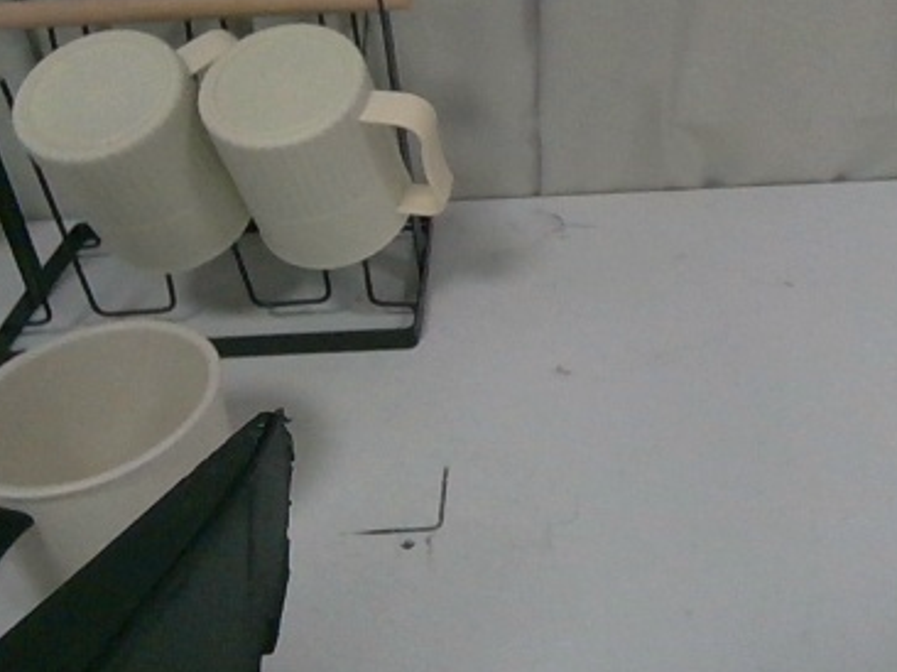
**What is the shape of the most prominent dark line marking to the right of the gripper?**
An L-shaped right angle

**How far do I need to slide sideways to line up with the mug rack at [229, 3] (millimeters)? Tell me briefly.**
183 millimetres to the left, approximately.

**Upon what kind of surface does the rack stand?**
The rack stands on a flat, whitish surface.

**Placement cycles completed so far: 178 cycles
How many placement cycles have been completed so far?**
178 cycles

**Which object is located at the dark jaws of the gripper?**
A pale, upright, open-topped cup is located at the jaws of the gripper.

